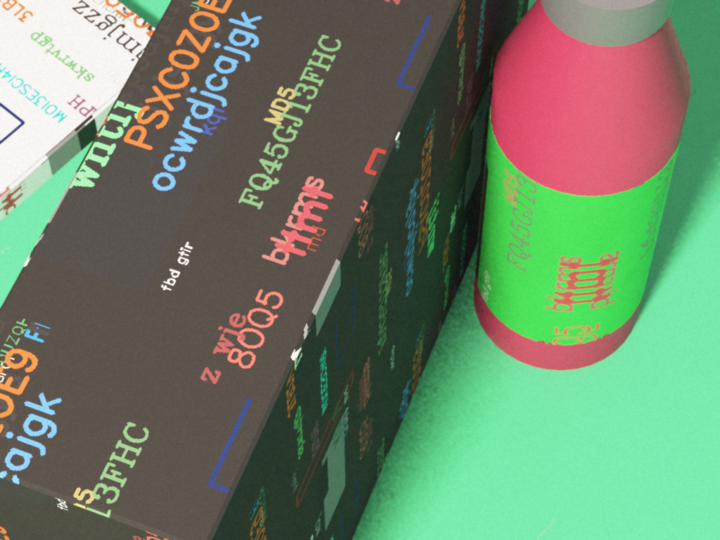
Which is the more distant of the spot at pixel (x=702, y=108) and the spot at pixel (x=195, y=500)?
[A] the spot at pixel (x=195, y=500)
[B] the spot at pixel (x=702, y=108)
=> B
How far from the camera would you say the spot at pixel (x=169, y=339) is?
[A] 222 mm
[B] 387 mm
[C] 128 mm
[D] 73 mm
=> B
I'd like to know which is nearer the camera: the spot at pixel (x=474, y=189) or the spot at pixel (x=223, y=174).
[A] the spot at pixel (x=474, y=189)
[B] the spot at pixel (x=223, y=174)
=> B
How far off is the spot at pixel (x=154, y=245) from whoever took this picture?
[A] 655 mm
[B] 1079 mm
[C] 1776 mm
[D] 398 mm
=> D
